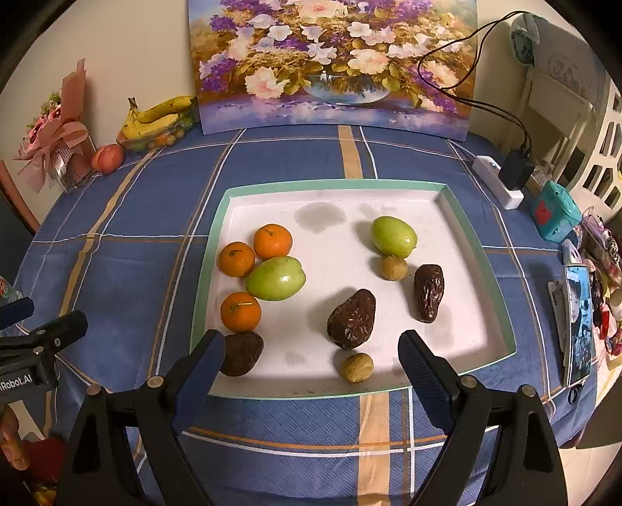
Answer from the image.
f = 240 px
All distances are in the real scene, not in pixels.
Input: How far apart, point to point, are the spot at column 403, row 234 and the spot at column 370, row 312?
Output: 0.085 m
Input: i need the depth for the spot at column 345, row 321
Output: 0.177 m
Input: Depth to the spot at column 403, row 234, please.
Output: 0.216 m
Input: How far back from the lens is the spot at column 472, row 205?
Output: 0.289 m
